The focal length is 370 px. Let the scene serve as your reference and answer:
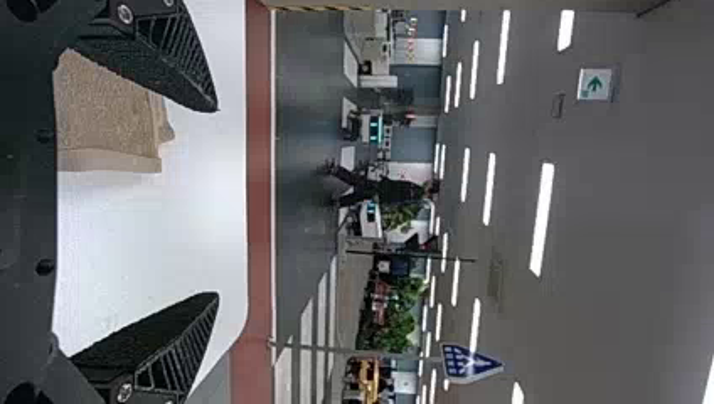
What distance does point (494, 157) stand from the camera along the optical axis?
6299 millimetres

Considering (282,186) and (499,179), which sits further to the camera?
(499,179)

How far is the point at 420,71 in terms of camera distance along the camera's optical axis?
12122mm

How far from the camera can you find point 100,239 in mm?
362

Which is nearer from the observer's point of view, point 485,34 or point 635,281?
point 635,281

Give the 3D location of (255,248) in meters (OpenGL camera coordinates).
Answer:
(-0.885, -0.394, -3.012)

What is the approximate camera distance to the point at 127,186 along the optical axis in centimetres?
38.9

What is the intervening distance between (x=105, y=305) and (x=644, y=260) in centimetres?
290.5

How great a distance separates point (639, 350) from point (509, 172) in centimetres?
337.7

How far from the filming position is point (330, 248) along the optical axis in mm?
6129

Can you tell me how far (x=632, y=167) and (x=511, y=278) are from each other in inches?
112.11

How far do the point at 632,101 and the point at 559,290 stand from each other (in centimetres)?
185.0

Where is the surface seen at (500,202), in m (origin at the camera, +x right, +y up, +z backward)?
(2.193, -0.037, -5.784)

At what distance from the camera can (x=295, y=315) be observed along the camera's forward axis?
4165 mm

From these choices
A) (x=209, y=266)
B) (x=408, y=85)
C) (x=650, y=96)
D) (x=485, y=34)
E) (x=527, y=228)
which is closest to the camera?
(x=209, y=266)

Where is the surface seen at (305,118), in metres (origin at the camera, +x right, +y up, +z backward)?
(-0.655, 0.944, -4.214)

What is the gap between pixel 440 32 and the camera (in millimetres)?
11499

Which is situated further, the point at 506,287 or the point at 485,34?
the point at 485,34

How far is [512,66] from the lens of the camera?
551.7cm

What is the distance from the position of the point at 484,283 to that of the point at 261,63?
536.6 cm

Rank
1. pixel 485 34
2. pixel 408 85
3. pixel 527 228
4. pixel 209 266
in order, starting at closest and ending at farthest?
1. pixel 209 266
2. pixel 527 228
3. pixel 485 34
4. pixel 408 85

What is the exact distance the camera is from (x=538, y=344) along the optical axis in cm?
395.0

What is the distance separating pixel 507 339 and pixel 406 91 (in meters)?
9.310
